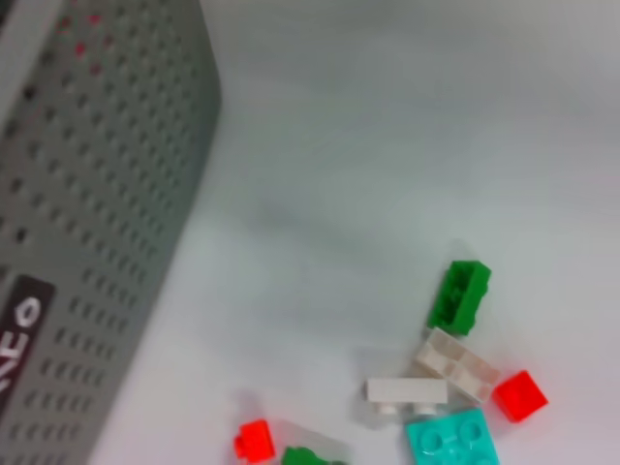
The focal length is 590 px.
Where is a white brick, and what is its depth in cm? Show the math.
Pixel: (407, 390)
Edges: (367, 396), (447, 396)
Apparent span = 447 − 367 = 80 px
Physical span ≈ 3.2 cm
Depth = focal length × physical span / apparent span = 590 × 3.2 / 80 = 23.6 cm
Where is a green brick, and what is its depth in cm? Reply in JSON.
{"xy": [460, 297], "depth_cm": 25.0}
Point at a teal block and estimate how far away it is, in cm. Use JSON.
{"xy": [454, 441], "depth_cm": 23.4}
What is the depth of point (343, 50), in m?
0.300
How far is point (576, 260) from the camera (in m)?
0.260
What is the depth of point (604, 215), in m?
0.265
